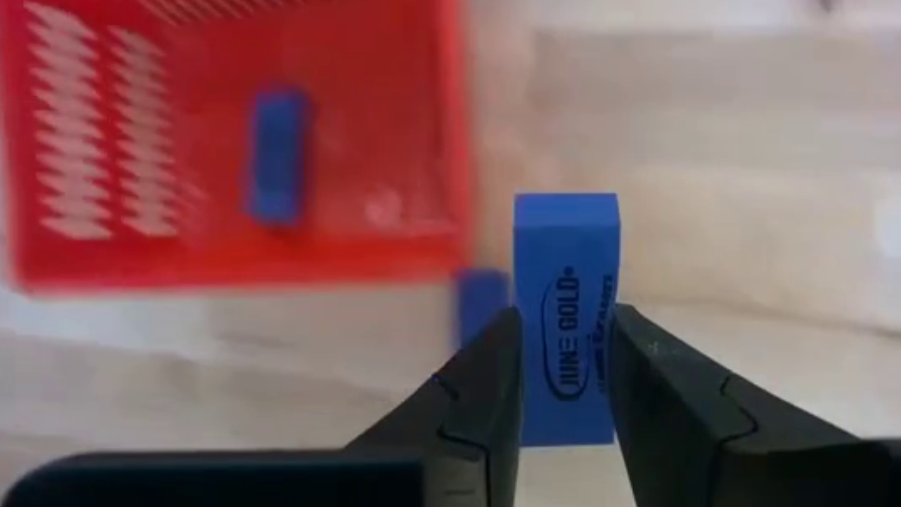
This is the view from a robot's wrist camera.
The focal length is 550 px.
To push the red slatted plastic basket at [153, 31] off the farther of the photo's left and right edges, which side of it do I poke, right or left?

left

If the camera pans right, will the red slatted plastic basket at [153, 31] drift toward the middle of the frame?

no

